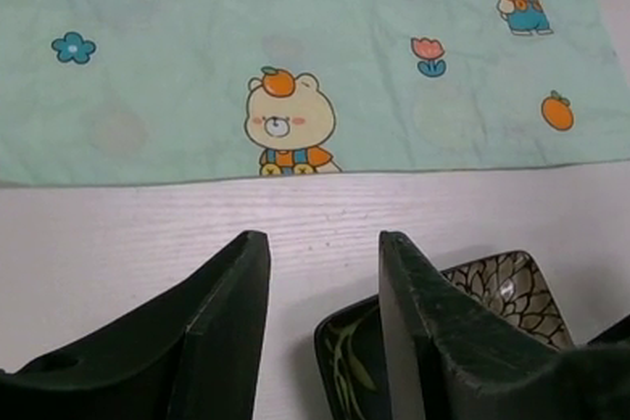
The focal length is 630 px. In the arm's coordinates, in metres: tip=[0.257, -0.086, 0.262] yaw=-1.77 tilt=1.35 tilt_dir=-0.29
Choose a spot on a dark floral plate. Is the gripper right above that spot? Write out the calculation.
Dark floral plate: pixel (506, 284)
Where the gripper would land: (171, 376)
Error right in the image ≈ 0.230 m
Error up in the image ≈ 0.072 m
Image right, in the arm's axes = (cos(yaw), sin(yaw)) = (cos(-1.77), sin(-1.77)) = (-0.198, -0.980)
Image up, in the arm's axes = (-sin(yaw), cos(yaw)) = (0.980, -0.198)
Move = error right × image right + error up × image up = 0.230 × (-0.198, -0.980) + 0.072 × (0.980, -0.198) = (0.025, -0.240) m
Target = tip + move = (0.257, -0.086) + (0.025, -0.240) = (0.282, -0.326) m
Length of the move = √(0.025² + (-0.240)²) = 0.241 m
Lined up (within 0.02 m)? 0.241 ≥ 0.02, so no
